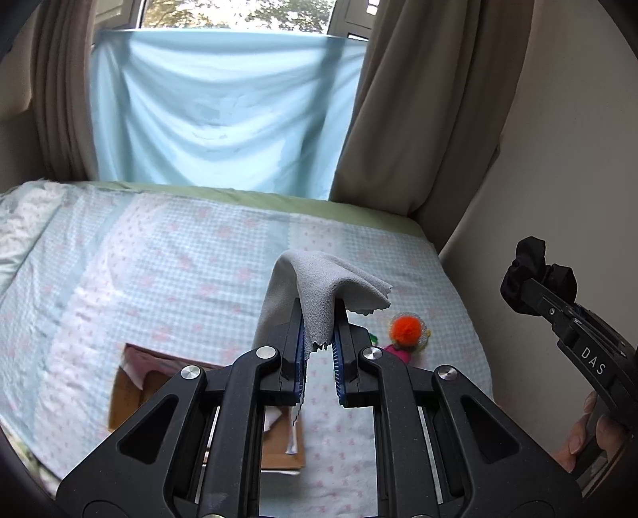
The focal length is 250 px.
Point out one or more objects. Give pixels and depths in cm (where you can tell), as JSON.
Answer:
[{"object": "cardboard box", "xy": [127, 394]}, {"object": "grey cloth", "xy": [319, 291], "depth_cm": 9.6}, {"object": "orange pom-pom", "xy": [406, 328], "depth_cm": 49.5}, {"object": "bed", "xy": [167, 275], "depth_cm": 54.4}]

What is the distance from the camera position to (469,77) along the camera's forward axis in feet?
1.96

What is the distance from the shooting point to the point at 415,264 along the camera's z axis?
767 millimetres

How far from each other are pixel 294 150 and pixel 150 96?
726mm

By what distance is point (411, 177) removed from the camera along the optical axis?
0.85 metres

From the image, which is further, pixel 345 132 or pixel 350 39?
pixel 345 132

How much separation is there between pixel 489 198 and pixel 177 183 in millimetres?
1389

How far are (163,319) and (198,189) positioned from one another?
0.52m

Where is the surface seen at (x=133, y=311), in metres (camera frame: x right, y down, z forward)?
(-0.439, 0.160, 0.444)

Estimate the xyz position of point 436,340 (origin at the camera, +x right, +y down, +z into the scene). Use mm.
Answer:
(313, 258, 568)

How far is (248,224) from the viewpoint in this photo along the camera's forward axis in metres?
0.74

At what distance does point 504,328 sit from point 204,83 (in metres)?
1.45

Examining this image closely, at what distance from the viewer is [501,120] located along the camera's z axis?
644 mm

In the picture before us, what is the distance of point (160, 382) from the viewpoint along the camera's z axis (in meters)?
0.35

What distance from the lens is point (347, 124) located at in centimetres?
94.7

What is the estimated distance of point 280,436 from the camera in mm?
345

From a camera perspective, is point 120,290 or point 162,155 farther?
point 162,155

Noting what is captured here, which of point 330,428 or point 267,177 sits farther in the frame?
point 267,177
